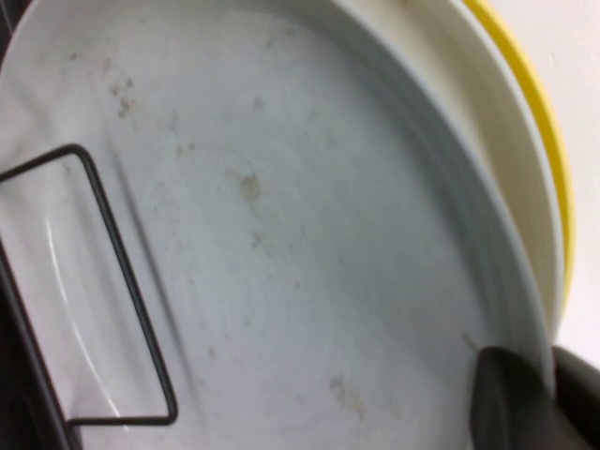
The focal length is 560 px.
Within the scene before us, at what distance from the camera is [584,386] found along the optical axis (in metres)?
0.095

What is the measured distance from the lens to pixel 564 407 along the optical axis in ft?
0.322

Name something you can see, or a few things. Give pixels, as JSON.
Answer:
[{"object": "plate", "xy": [281, 234]}]

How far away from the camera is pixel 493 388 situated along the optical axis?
0.100 m

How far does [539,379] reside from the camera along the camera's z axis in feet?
0.324

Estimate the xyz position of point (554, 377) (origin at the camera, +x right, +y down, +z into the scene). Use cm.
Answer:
(4.7, 2.6, 10.2)

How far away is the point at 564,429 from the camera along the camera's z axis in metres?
0.083

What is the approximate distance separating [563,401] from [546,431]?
1.9 cm

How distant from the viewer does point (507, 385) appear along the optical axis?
0.096 meters

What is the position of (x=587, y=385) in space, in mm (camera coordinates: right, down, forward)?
(49, 26, 95)

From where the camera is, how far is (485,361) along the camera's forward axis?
0.354 ft

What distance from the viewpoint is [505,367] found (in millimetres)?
102
